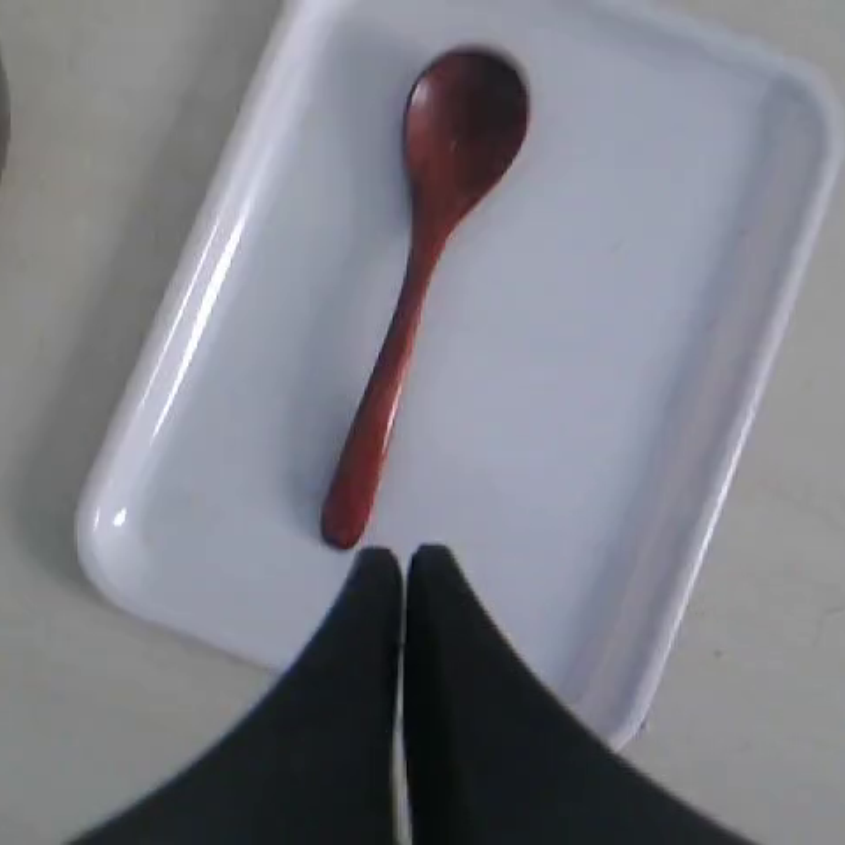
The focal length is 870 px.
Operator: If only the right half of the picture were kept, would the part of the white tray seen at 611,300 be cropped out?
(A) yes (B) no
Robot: B
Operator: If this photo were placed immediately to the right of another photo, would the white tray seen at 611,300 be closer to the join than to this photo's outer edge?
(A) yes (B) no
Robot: B
